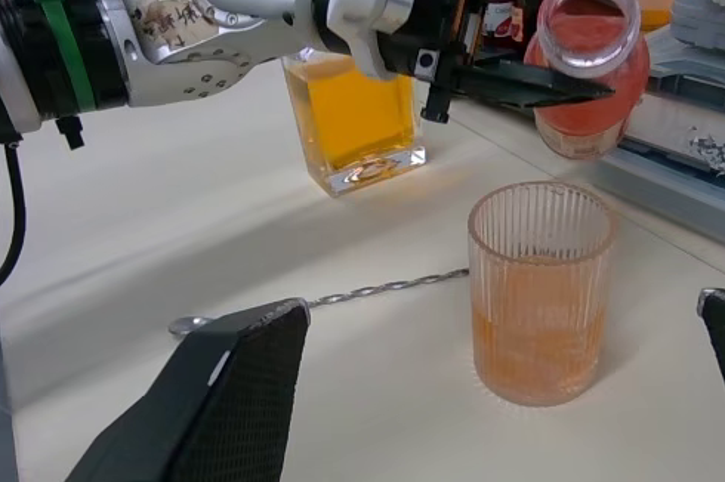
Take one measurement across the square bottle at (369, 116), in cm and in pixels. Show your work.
Actual size ≈ 9.2 cm
Endpoints: (299, 133), (416, 105)
Size in pixels = √((416 - 299)² + (133 - 105)²) = 120 px
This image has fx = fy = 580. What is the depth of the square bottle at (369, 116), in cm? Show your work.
Distance from the camera = focal length · actual size / size in pixels = 580 · 9.2 / 120 = 44.5 cm
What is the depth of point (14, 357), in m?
0.326
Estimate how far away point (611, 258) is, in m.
0.252
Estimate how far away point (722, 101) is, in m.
0.365
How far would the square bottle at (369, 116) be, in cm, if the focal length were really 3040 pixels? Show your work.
Distance from the camera = focal length · actual size / size in pixels = 3040 · 9.2 / 120 = 233.1 cm
